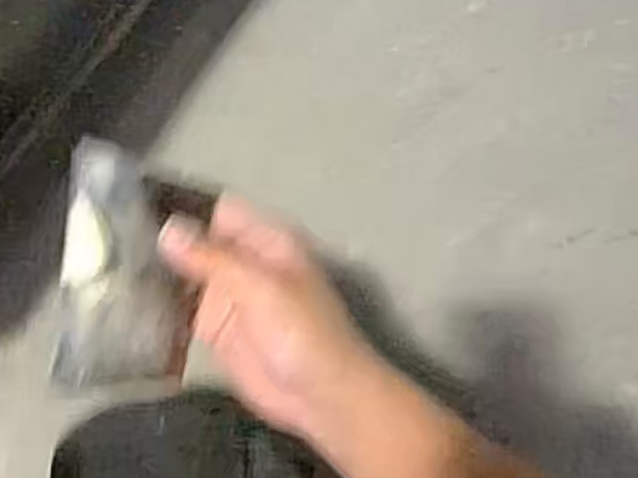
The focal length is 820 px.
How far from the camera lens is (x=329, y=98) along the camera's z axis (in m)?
1.11

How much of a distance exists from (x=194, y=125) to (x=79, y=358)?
693 millimetres

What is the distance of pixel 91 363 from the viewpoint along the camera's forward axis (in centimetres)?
42.2

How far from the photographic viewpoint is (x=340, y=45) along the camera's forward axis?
110.7 cm

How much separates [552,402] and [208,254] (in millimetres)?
691

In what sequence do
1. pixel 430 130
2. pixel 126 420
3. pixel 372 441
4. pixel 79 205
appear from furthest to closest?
pixel 430 130
pixel 126 420
pixel 372 441
pixel 79 205

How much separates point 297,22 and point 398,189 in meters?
0.27

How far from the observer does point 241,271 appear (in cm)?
40.3

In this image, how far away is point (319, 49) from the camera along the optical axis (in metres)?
1.11

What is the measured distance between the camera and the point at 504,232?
1.03 meters

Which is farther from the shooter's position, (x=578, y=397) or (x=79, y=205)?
(x=578, y=397)

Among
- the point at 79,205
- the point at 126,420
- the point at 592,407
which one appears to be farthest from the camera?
the point at 592,407

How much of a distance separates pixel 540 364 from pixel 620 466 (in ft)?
0.45

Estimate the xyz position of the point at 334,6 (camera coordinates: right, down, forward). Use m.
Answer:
(0.021, -0.317, 1.110)

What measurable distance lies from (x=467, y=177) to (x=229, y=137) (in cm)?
31.4

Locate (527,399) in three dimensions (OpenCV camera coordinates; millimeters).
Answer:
(248, 192, 1009)

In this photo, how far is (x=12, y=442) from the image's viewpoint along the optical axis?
0.87m

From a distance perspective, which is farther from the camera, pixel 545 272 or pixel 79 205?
pixel 545 272

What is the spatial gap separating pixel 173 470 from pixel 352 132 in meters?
0.60

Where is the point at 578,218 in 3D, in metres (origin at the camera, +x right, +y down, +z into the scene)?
(0.305, -0.025, 0.997)

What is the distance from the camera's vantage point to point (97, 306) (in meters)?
0.41

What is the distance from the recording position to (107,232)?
387 millimetres

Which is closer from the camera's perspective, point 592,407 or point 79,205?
point 79,205
